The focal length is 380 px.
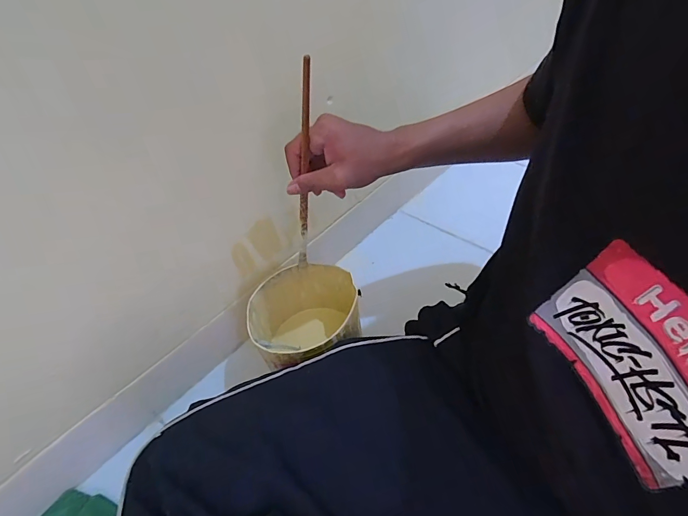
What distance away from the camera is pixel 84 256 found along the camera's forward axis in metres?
0.451

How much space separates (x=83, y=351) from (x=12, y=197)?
8.01 inches

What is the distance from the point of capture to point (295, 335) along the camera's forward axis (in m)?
0.617

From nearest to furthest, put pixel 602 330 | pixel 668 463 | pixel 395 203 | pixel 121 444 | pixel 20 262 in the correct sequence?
pixel 668 463 → pixel 602 330 → pixel 20 262 → pixel 121 444 → pixel 395 203

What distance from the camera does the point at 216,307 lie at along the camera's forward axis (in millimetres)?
579

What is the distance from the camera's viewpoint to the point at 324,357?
0.416 m

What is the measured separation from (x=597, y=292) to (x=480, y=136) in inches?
9.44

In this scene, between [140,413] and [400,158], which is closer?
[400,158]

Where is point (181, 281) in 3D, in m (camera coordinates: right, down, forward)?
(-0.227, 0.032, 0.534)

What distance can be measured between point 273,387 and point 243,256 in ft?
0.776

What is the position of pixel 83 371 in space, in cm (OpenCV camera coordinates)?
(-33.1, 14.4, 48.8)

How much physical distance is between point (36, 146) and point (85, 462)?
1.399ft

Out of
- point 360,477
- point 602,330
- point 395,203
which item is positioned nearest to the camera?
point 602,330

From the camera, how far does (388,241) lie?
78.2 cm

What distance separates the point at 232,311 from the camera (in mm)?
600

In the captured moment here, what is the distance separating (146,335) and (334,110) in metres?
0.415

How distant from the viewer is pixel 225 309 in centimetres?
58.8

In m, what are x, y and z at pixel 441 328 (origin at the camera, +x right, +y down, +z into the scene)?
(0.112, 0.081, 0.440)

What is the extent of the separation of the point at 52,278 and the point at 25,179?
0.381 feet

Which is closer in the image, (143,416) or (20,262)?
(20,262)

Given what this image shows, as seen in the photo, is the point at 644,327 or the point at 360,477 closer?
the point at 644,327

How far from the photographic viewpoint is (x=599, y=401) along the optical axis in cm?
24.3

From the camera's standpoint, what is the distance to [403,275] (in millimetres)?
719
